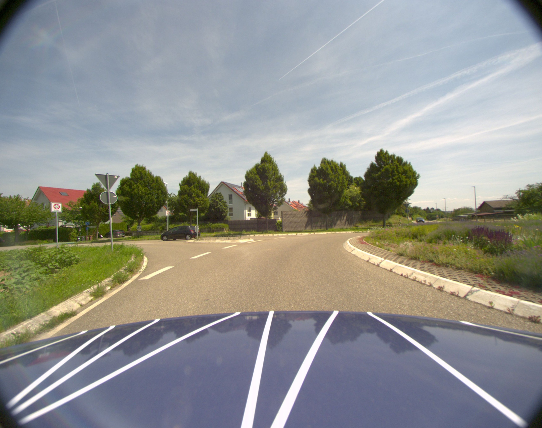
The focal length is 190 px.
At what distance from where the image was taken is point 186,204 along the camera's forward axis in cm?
2408

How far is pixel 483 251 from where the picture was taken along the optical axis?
16.4ft

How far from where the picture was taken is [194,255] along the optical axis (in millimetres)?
9659

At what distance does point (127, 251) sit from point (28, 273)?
4.65 metres

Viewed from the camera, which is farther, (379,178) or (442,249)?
(379,178)

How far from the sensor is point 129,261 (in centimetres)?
678

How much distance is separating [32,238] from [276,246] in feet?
171

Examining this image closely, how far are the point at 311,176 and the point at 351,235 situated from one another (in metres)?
9.05

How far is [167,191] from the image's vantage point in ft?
88.9

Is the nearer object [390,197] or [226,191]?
[390,197]

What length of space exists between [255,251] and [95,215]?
98.6 ft

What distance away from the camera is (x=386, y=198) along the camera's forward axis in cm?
2475

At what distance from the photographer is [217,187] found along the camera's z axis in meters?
40.3

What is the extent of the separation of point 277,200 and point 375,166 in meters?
15.1

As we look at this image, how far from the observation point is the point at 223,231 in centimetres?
2939

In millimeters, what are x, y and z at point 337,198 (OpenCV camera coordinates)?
(7849, -2070, 22786)

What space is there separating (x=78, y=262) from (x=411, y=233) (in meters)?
15.8

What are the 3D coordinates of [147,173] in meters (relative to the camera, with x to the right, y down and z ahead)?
(-16.40, -5.56, 25.05)

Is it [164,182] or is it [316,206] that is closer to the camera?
[316,206]

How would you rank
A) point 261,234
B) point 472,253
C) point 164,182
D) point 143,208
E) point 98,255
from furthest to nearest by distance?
1. point 164,182
2. point 143,208
3. point 261,234
4. point 98,255
5. point 472,253

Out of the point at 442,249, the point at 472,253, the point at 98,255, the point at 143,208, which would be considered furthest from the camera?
the point at 143,208

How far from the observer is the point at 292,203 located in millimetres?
62745

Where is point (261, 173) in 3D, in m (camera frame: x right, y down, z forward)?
(-1.17, -4.74, 21.06)
